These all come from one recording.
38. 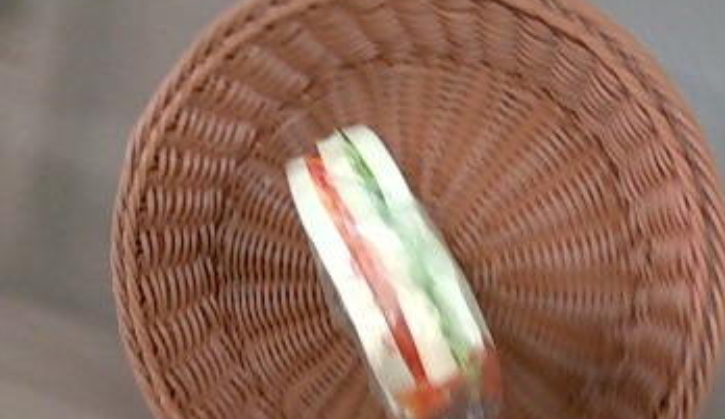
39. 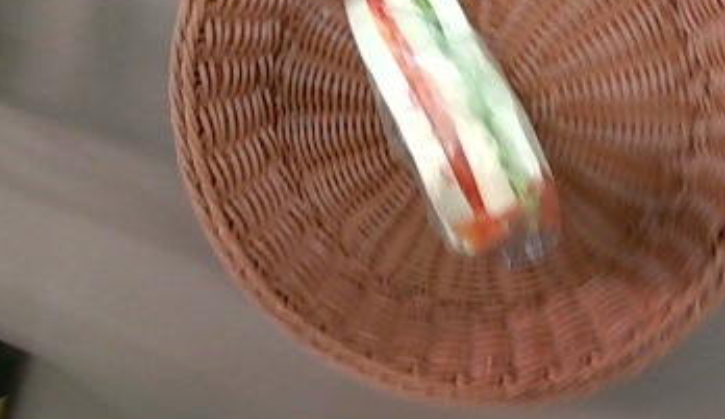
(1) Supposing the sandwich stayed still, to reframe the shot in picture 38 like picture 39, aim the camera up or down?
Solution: down
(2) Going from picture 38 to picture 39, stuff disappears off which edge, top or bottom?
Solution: top
